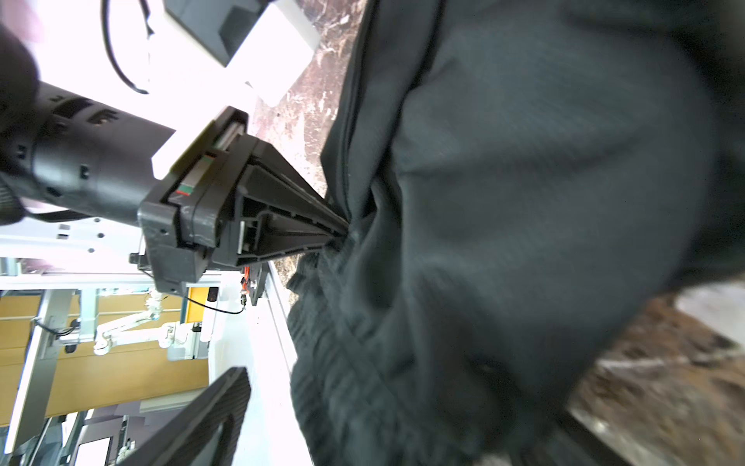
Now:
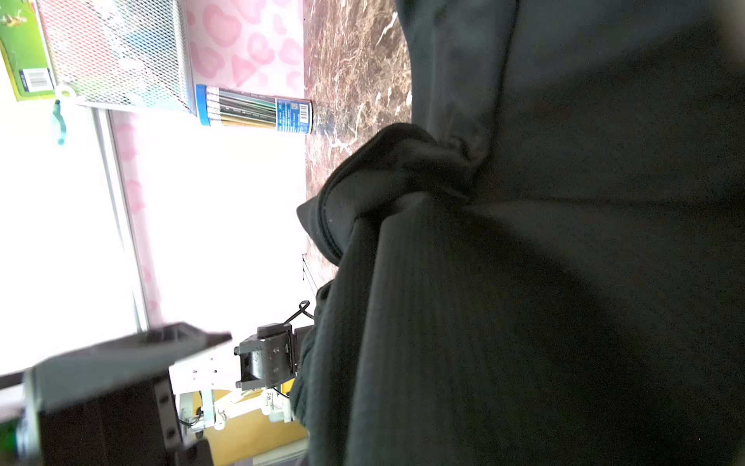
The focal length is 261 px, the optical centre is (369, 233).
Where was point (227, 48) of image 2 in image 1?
out of view
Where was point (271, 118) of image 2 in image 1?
out of view
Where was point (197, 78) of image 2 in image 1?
out of view
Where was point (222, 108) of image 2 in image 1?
out of view
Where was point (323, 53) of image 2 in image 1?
out of view
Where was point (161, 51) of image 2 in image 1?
out of view
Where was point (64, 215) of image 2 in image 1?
out of view
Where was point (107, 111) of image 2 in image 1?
out of view
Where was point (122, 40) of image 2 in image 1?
out of view
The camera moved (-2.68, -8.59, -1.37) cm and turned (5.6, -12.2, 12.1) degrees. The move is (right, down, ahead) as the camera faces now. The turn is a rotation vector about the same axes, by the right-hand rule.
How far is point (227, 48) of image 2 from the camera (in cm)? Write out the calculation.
Match in image 1: out of view, so can't triangulate
Depth by eye ≈ 57.7 cm
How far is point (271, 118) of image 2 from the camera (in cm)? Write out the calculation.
Match in image 1: out of view, so can't triangulate
Depth by eye ≈ 52.5 cm
